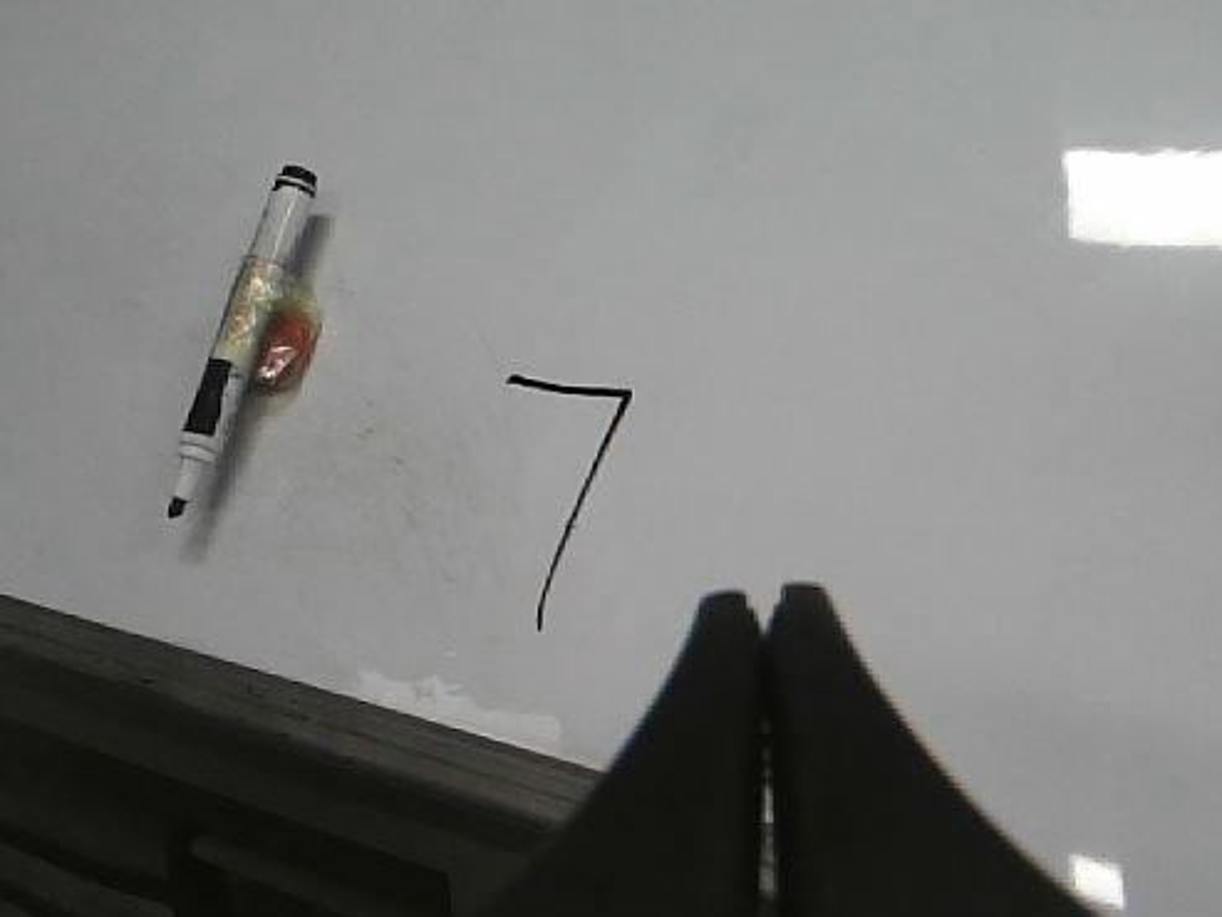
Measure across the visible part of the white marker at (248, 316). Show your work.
Physical size ≈ 13.7 cm
Endpoints: (174, 515), (304, 170)
Apparent size = √((304 − 174)² + (515 − 170)²) = 369 px
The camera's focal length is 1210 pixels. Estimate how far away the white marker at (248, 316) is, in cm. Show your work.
Distance from the camera = focal length × physical size / apparent size = 1210 × 13.7 / 369 = 44.9 cm
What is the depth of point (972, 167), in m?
0.392
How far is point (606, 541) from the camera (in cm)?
39.1
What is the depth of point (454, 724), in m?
0.387
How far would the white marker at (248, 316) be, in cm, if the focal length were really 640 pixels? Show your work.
Distance from the camera = focal length × physical size / apparent size = 640 × 13.7 / 369 = 23.8 cm
